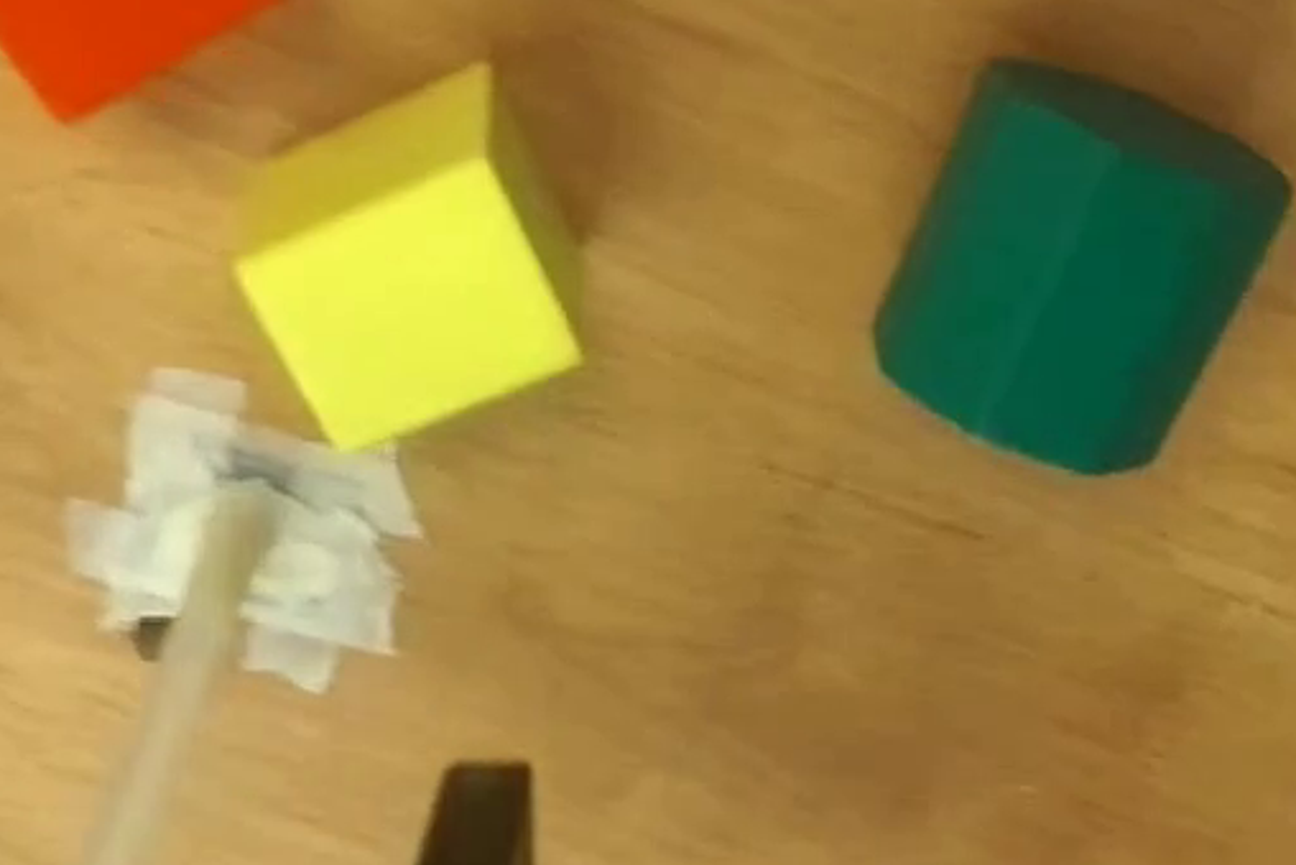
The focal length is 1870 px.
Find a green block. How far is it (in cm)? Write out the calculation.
Position in the image: (1080, 266)
Edges: (925, 206), (1221, 338)
Apparent span = √((1221 - 925)² + (338 - 206)²) = 324 px
Real span ≈ 3.8 cm
Distance from the camera = focal length · real span / apparent span = 1870 · 3.8 / 324 = 21.9 cm
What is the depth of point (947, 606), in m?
0.276
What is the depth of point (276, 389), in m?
0.260
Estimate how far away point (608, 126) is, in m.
0.241
